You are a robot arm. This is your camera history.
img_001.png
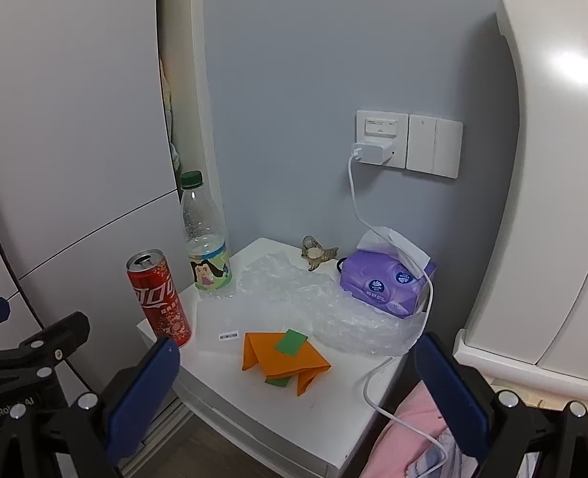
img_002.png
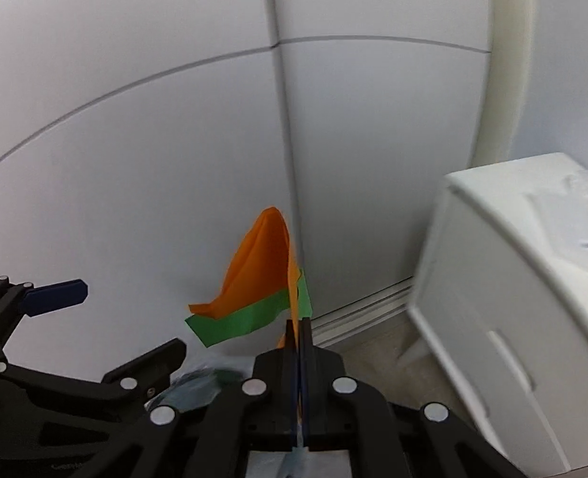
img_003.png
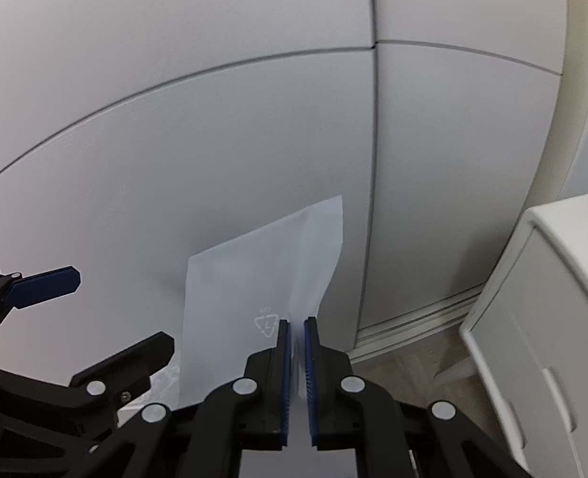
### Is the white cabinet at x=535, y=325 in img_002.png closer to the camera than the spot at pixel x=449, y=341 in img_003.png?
yes

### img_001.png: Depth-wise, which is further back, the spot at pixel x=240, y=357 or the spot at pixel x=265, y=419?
the spot at pixel x=240, y=357

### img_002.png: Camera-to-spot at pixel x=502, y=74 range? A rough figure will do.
39 centimeters

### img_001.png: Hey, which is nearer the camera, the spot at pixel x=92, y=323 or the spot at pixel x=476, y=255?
the spot at pixel x=476, y=255

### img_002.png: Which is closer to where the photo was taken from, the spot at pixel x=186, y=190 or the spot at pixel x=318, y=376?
the spot at pixel x=318, y=376

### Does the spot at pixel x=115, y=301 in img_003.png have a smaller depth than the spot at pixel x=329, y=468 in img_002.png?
no

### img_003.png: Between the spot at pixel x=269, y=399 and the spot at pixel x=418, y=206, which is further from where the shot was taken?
the spot at pixel x=418, y=206

